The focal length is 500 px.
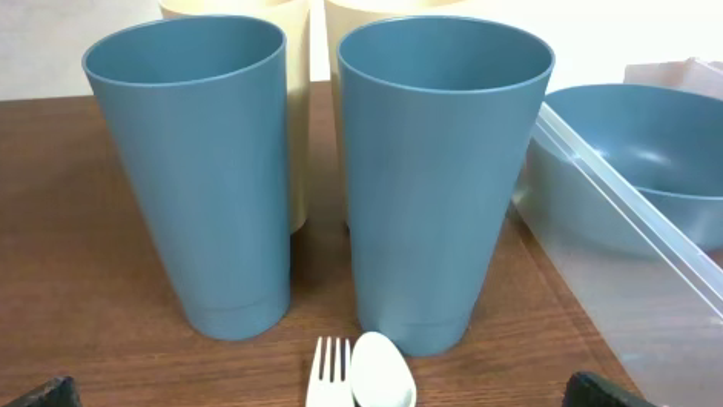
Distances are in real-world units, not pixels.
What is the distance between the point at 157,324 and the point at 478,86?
0.773 feet

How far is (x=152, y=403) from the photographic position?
10.23 inches

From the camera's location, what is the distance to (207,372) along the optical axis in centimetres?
27.7

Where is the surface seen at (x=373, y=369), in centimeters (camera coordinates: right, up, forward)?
(0.6, -9.1, 26.9)

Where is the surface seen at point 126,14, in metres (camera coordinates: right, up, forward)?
(-0.258, 0.207, 0.537)

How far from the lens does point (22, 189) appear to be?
424 millimetres

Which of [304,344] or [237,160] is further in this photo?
[304,344]

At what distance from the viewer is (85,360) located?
28.1 centimetres

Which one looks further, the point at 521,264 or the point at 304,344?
the point at 521,264

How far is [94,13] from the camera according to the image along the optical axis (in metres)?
0.531

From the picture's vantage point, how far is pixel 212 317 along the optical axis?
28.4cm

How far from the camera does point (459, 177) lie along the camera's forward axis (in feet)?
0.673

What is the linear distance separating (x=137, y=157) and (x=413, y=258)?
134 mm

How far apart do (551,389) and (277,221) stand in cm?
17.5

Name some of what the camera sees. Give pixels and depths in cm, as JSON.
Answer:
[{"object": "white fork", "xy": [327, 386], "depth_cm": 26.5}]

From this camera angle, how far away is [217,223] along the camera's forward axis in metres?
0.238

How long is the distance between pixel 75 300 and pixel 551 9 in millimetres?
577
